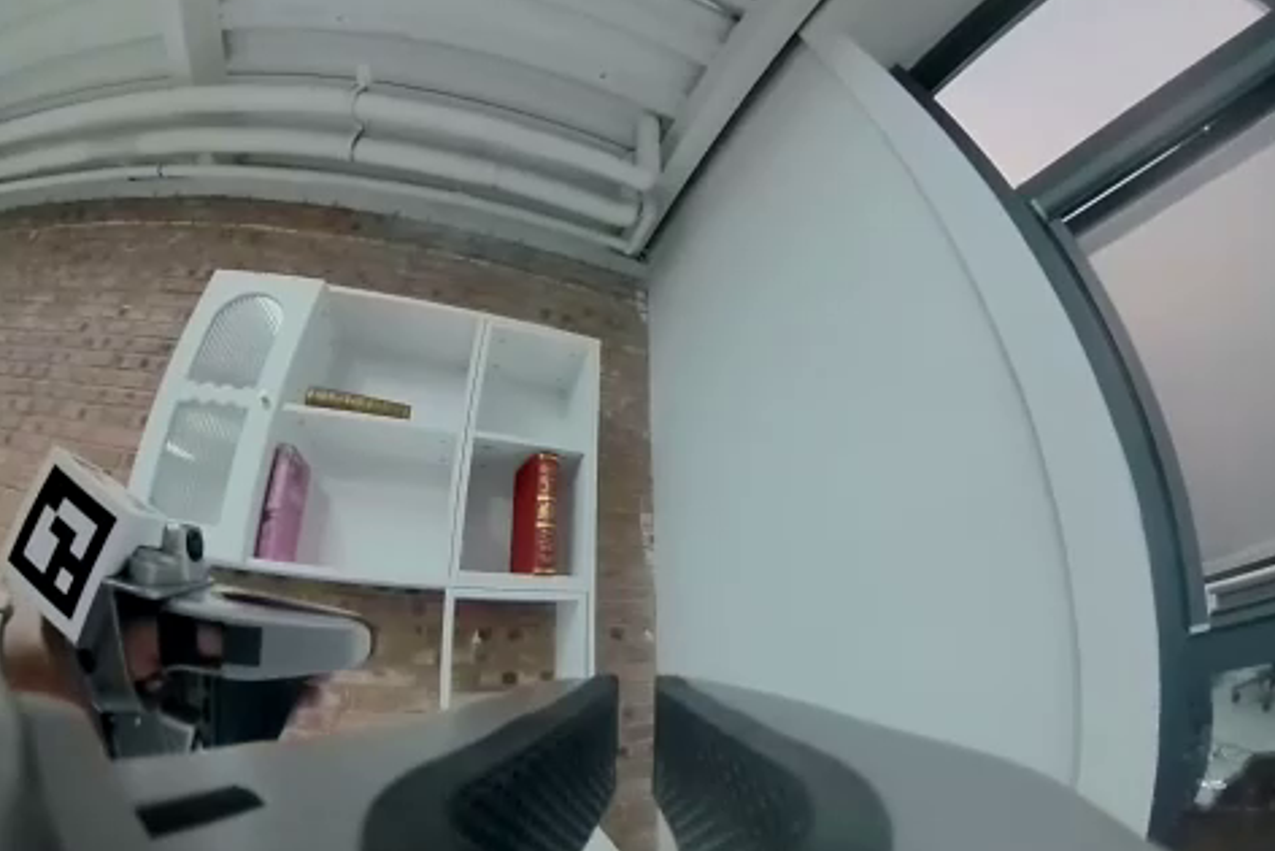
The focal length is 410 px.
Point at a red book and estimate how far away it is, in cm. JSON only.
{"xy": [541, 514], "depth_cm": 84.4}
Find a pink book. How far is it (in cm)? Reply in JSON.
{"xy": [282, 503], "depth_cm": 65.4}
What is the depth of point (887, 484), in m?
0.598
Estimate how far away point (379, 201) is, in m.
1.124
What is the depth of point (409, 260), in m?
1.171
